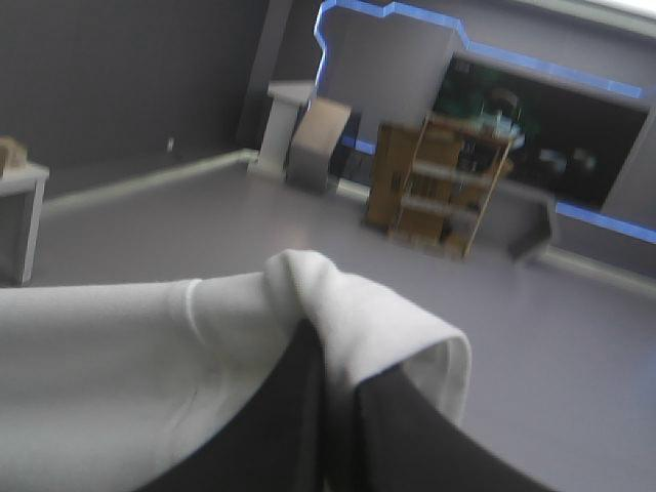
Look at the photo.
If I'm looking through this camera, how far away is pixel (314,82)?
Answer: 622.6 centimeters
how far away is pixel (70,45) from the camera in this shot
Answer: 328.3 centimeters
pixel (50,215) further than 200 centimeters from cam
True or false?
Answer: True
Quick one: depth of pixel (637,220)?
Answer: 543.1 centimeters
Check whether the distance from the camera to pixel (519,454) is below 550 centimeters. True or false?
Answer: True
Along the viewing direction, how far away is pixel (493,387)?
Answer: 270.2 centimeters
